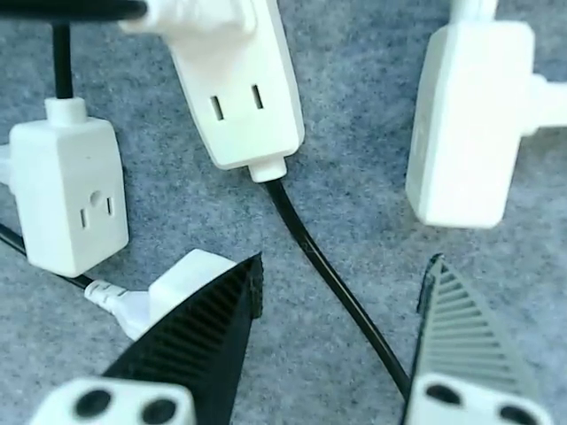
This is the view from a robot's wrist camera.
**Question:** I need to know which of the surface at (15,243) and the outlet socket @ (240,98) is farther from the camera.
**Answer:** surface at (15,243)

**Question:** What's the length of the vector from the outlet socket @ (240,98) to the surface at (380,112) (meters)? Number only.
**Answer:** 0.04

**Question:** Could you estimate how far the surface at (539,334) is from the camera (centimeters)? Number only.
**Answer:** 14

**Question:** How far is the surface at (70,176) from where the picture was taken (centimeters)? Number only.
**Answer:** 12

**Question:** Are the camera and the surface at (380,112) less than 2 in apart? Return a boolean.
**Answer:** False

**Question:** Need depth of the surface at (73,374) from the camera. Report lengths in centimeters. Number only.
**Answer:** 19

